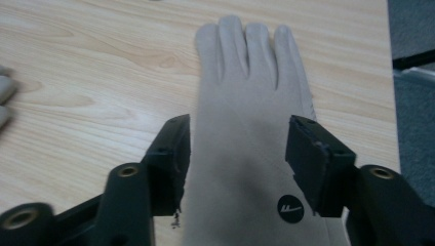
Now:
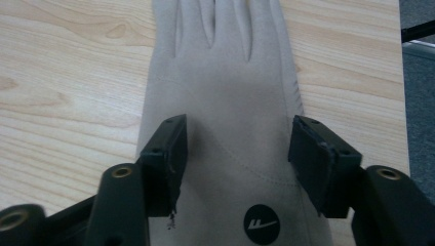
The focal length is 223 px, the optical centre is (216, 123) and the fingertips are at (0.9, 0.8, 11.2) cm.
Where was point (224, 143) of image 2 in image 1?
[261, 149]
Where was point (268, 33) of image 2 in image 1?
[290, 69]
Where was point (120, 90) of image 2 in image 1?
[173, 109]
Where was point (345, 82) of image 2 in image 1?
[349, 107]
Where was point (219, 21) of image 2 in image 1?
[252, 58]
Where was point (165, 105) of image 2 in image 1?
[213, 121]
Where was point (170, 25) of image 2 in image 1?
[213, 59]
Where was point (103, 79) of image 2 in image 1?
[159, 99]
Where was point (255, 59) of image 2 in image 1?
[281, 88]
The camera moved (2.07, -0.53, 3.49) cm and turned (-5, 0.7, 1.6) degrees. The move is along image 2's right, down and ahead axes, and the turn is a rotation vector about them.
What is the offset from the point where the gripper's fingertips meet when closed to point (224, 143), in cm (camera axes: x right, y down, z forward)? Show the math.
Same point in image 1: (261, 149)
Lens distortion: small
Corrected for the turn = (261, 149) rotated by (5, -0.7, -1.6) degrees = (258, 128)
Disparity in x = 258 − 224 = 34 px
Pixels from centre = 258 − 216 = 42 px
Depth = (focal length × move right − pixels from centre × move ahead) / disparity = (223 × 2.07 − 42 × 3.49) / 34 = (461.61 − 146.58) / 34 = 315.03 / 34 = 9.3 cm
Right of the camera = (x − centre x) × depth / focal length = (224 − 216) × 9.3 / 223 = 0.3 cm
Down from the camera = (y − centre y) × depth / focal length = (143 − 123) × 9.3 / 223 = 0.8 cm
Offset = (right, down, depth) − fingertips = (0.3, 0.8, 9.3) − (0.9, 0.8, 11.2) = (-0.6, 0.0, -1.9) cm
Would closing now pinch that exact spot? yes
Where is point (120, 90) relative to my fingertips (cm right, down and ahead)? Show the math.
Same point in image 1: (173, 109)
Lens distortion: small
Corrected for the turn = (173, 109) rotated by (5, -0.7, -1.6) degrees = (169, 91)
Disparity in x = 169 − 120 = 49 px
Pixels from centre = 169 − 216 = -47 px
Depth = (focal length × move right − pixels from centre × move ahead) / disparity = (223 × 2.07 − (-47) × 3.49) / 49 = (461.61 − (-164.03)) / 49 = 625.64 / 49 = 12.8 cm
Right of the camera = (x − centre x) × depth / focal length = (120 − 216) × 12.8 / 223 = -5.5 cm
Down from the camera = (y − centre y) × depth / focal length = (90 − 123) × 12.8 / 223 = -1.9 cm
Offset = (right, down, depth) − fingertips = (-5.5, -1.9, 12.8) − (0.9, 0.8, 11.2) = (-6.4, -2.7, 1.6) cm
Would closing now pinch that exact spot? no
